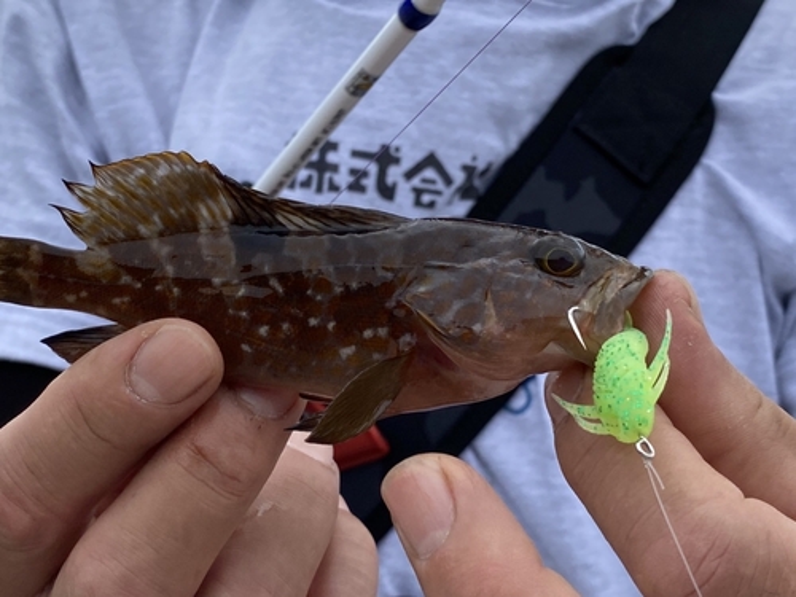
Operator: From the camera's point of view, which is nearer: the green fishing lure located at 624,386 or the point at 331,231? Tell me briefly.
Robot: That's the green fishing lure located at 624,386.
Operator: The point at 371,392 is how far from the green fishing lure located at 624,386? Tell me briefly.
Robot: About 0.042 m.
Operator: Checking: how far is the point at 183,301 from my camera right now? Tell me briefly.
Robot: It's 0.178 m away.
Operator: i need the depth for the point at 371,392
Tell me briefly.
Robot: 0.168 m.
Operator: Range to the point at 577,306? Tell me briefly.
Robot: Depth: 0.168 m.
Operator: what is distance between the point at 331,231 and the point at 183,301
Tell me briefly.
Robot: Estimated: 0.030 m.
